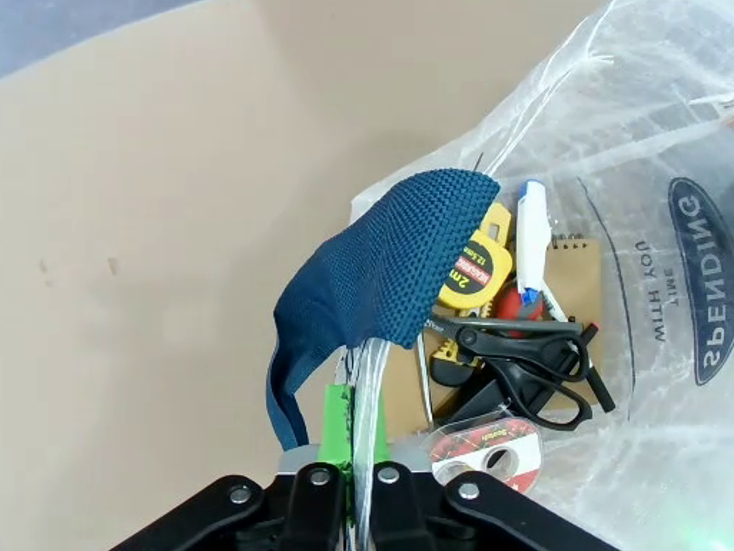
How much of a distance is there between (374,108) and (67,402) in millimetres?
349

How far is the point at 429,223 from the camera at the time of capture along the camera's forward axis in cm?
11.1

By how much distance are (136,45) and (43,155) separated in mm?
125

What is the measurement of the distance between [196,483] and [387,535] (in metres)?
0.32

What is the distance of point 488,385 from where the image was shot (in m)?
0.34

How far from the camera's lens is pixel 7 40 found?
110.2 centimetres

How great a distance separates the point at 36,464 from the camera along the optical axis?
33.1 cm

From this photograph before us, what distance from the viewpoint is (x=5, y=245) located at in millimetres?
348

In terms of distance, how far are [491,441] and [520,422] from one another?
2.8cm

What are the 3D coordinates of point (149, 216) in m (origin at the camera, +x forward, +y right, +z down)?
(0.381, -0.170, -0.047)

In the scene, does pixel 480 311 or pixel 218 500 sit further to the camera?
pixel 480 311

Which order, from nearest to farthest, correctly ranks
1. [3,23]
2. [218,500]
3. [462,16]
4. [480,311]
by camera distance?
[218,500] → [480,311] → [462,16] → [3,23]

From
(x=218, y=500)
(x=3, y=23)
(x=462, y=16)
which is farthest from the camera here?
(x=3, y=23)

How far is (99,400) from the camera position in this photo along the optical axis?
1.158ft

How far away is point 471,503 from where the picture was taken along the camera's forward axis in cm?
9.8

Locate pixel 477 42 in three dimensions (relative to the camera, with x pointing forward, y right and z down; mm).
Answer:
(461, 106, -226)

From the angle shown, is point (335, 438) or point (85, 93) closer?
point (335, 438)

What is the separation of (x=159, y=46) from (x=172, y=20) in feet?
0.10

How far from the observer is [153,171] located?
1.267ft

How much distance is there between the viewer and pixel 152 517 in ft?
1.14

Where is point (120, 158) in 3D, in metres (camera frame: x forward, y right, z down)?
(0.381, -0.198, -0.097)

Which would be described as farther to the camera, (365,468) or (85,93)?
(85,93)

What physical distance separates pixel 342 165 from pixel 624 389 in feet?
0.95
